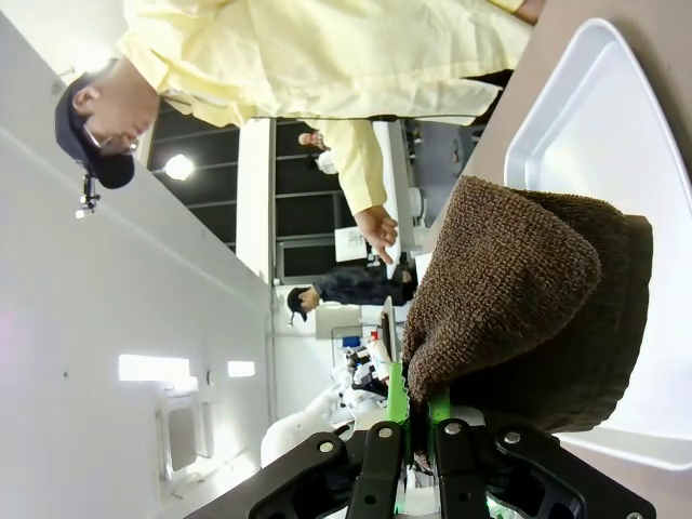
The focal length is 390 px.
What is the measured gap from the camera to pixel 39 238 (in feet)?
5.071

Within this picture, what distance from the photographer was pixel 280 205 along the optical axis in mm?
6175

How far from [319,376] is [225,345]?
2060 mm

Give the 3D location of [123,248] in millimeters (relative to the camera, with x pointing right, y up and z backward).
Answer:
(-1448, 157, -2370)

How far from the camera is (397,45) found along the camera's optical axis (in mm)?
551

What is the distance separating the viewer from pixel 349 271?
2.624 m

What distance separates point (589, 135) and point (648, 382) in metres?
0.230

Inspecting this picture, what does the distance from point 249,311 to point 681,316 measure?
512.0cm

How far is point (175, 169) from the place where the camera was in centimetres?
461.4

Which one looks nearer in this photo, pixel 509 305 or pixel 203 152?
pixel 509 305

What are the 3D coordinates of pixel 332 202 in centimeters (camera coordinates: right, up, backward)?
(-12.5, 108.5, -615.8)

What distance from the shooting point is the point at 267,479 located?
0.084 metres

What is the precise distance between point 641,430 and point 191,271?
3617 millimetres

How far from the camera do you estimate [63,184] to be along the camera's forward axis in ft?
5.697

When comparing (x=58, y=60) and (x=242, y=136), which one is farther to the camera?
(x=242, y=136)

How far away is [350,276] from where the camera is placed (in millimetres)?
2599

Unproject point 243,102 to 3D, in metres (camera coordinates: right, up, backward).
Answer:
(-0.168, 0.295, -0.632)

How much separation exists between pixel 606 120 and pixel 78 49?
347.8 cm

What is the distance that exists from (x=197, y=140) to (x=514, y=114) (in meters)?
6.302

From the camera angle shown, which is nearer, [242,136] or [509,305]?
[509,305]

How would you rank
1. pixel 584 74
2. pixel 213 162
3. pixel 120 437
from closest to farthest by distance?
1. pixel 584 74
2. pixel 120 437
3. pixel 213 162

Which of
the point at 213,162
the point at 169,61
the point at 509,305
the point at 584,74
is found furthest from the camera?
the point at 213,162

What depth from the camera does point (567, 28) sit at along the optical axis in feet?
0.978
